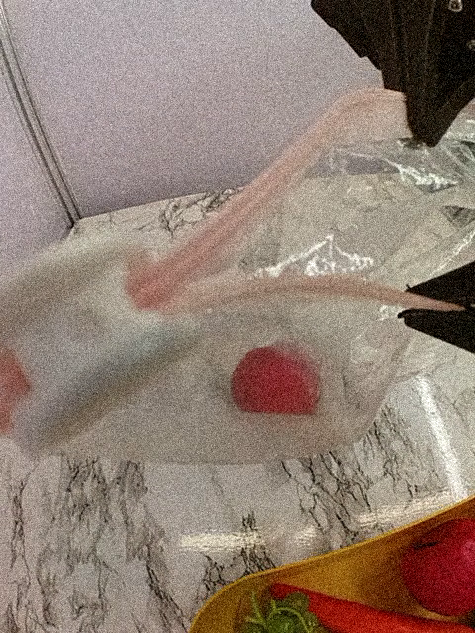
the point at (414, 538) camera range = 0.205 m
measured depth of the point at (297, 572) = 0.206 m
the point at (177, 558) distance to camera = 0.230 m
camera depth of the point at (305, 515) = 0.245 m
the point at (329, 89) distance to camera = 0.515 m
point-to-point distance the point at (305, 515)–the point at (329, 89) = 0.654 m
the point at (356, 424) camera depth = 0.287 m
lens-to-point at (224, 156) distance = 0.608 m
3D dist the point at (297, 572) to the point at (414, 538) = 0.099 m
